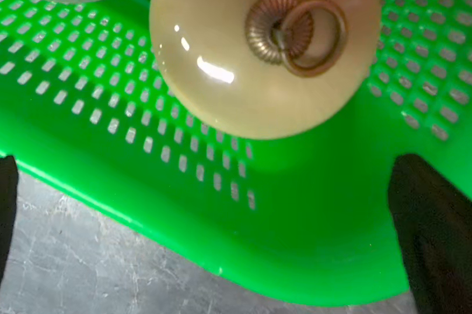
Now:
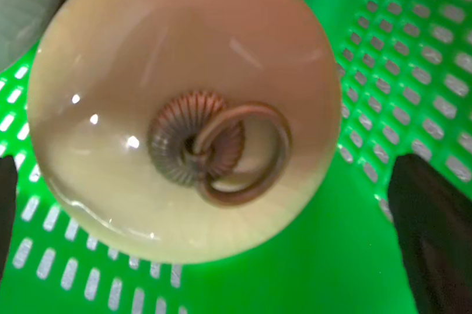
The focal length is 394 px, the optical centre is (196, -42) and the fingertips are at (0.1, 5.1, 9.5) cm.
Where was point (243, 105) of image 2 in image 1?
out of view
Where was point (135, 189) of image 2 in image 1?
[232, 64]
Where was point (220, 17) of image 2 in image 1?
out of view
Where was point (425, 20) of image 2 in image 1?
out of view
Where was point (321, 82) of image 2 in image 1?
out of view
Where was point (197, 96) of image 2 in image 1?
out of view
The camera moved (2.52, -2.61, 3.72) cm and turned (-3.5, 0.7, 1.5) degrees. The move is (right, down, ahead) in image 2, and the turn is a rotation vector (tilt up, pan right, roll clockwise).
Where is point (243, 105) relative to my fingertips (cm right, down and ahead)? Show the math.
Same point in image 1: out of view, so can't triangulate
Depth ≈ 8.5 cm
Right of the camera ≈ 1.0 cm
Down from the camera ≈ 3.0 cm
Offset = (right, down, depth) − fingertips = (1.0, 3.0, 8.5) − (0.1, 5.1, 9.5) = (0.9, -2.1, -1.0) cm
Between the fingers? no
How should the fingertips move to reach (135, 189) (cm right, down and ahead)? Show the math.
Same point in image 1: (232, 64)
Lens distortion: small
With the camera's turn undone = (232, 64) rotated by (3.5, -0.7, -1.5) degrees = (229, 38)
Parallax in y = 38 − 189 = -151 px
Pixels from centre = 38 − (-42) = 80 px
Depth = (focal length × move down − pixels from centre × move ahead) / parallax = (394 × (-2.61) − 80 × 3.72) / (-151) = (-1028.34 − 297.6) / (-151) = -1325.94 / (-151) = 8.8 cm
Right of the camera ≈ -1.4 cm
Down from the camera ≈ 4.8 cm
Offset = (right, down, depth) − fingertips = (-1.4, 4.8, 8.8) − (0.1, 5.1, 9.5) = (-1.5, -0.3, -0.7) cm
Between the fingers? yes
